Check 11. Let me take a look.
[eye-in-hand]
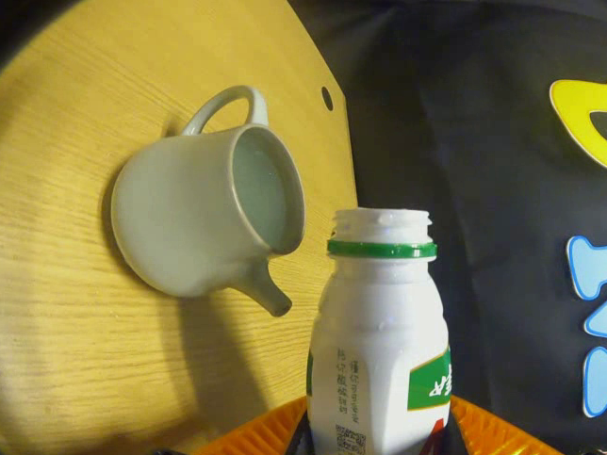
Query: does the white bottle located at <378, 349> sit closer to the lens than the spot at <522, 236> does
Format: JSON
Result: {"estimate": true}
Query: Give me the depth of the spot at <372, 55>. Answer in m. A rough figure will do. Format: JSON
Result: {"estimate_m": 0.56}
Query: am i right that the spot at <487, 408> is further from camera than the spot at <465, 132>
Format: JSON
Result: {"estimate": false}
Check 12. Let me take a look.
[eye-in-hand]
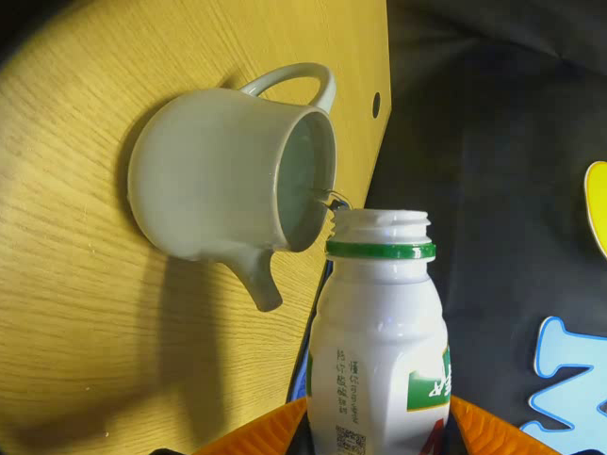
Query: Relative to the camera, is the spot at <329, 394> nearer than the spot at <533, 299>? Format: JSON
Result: {"estimate": true}
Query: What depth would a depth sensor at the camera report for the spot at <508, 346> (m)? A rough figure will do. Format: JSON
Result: {"estimate_m": 0.35}
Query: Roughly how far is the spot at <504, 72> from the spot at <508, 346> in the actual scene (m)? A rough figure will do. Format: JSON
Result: {"estimate_m": 0.65}
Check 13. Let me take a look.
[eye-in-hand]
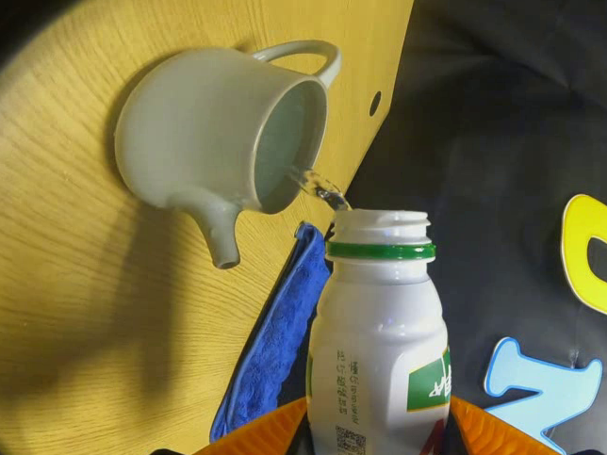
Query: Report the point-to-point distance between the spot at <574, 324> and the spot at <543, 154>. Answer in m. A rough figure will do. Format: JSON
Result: {"estimate_m": 0.43}
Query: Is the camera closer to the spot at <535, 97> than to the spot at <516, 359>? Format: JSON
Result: {"estimate": false}
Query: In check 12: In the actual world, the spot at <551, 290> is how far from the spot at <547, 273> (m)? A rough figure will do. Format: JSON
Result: {"estimate_m": 0.03}
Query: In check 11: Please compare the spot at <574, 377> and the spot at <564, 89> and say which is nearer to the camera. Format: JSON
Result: {"estimate": "spot at <574, 377>"}
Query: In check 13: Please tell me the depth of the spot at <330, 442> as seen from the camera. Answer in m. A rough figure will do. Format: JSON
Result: {"estimate_m": 0.09}
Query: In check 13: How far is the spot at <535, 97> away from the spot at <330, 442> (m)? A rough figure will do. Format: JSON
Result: {"estimate_m": 0.79}
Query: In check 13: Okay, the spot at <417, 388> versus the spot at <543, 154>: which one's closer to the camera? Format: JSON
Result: {"estimate": "spot at <417, 388>"}
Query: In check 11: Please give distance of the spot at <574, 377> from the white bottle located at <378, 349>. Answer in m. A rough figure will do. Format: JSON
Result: {"estimate_m": 0.48}
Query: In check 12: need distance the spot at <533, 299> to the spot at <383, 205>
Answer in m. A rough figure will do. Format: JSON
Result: {"estimate_m": 0.33}
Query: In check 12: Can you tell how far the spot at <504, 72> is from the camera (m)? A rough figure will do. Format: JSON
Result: {"estimate_m": 0.48}
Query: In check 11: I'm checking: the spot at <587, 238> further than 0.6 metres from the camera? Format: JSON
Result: {"estimate": false}
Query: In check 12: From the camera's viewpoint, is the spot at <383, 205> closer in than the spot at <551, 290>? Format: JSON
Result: {"estimate": false}
